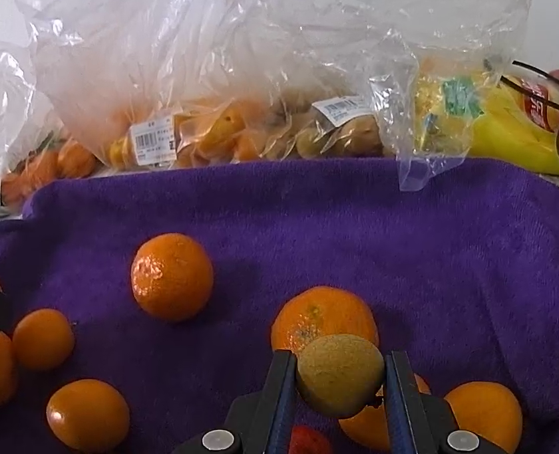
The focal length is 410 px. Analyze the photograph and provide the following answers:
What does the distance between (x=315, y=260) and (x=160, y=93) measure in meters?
0.18

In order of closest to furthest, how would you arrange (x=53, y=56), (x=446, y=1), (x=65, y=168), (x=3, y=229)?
(x=446, y=1) < (x=53, y=56) < (x=3, y=229) < (x=65, y=168)

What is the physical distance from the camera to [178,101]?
298 millimetres

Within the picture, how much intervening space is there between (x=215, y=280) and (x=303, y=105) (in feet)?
0.50

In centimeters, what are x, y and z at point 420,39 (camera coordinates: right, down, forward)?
(7.4, -10.5, 19.9)

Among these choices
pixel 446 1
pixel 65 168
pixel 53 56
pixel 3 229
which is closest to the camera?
pixel 446 1

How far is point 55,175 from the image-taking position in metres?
0.36

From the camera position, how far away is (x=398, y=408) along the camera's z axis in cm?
8.4

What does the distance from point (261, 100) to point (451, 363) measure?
0.755ft

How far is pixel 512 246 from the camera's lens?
171 millimetres

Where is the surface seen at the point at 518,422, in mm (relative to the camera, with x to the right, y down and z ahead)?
(75, 63, 104)

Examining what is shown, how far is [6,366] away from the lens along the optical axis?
0.553 feet

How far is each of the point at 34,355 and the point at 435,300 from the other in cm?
20.3

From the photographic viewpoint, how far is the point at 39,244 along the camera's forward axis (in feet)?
0.86

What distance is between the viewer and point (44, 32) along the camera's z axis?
0.626 ft

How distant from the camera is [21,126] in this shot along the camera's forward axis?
0.24m

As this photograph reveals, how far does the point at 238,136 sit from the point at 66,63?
5.55 inches

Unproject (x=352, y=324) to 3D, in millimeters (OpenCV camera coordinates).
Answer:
(26, 36, 146)

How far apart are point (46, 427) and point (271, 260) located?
0.15 metres

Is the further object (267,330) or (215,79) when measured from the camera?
(215,79)

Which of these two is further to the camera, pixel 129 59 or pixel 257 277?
pixel 129 59

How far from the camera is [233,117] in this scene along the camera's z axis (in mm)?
306

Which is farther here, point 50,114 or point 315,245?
point 50,114
